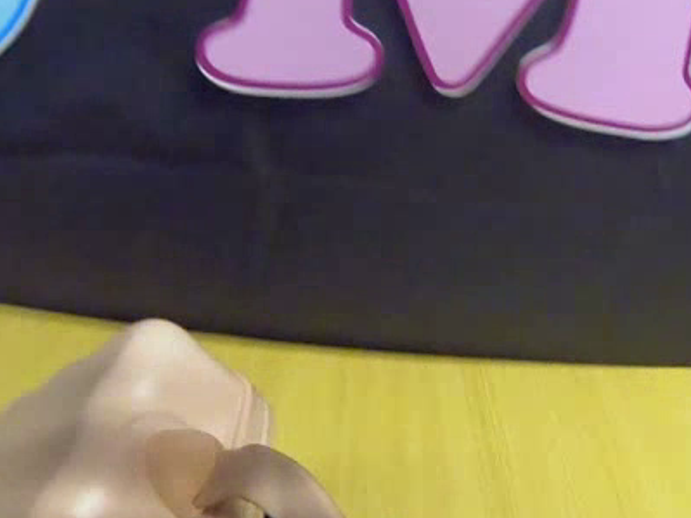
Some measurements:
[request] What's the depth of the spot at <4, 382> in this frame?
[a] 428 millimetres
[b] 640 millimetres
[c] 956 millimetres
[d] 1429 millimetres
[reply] a
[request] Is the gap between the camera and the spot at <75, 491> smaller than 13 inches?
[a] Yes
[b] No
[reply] a
